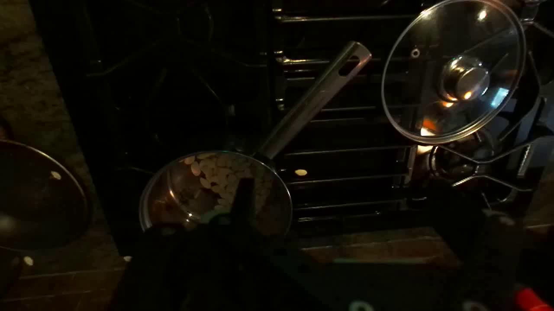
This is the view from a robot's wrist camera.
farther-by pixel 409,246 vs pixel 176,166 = 187 millimetres
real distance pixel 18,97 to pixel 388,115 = 505 millimetres
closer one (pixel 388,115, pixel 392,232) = Pixel 388,115
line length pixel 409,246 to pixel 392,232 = 40 millimetres
